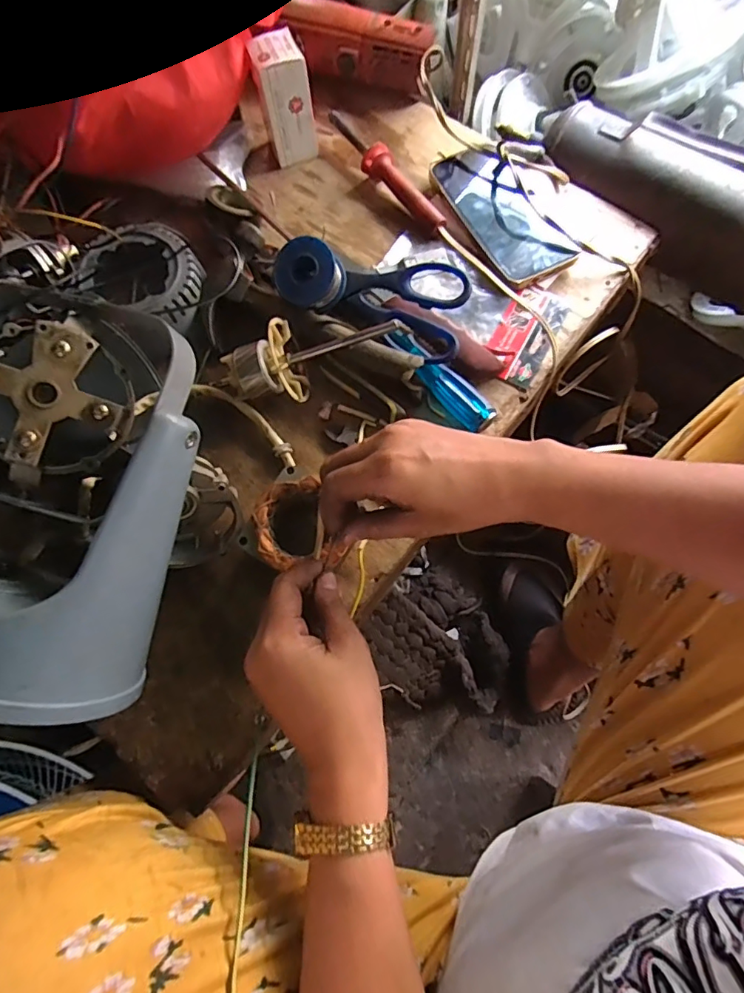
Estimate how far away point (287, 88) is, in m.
0.47
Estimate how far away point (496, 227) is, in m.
0.48
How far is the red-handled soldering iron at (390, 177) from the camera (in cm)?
50.6
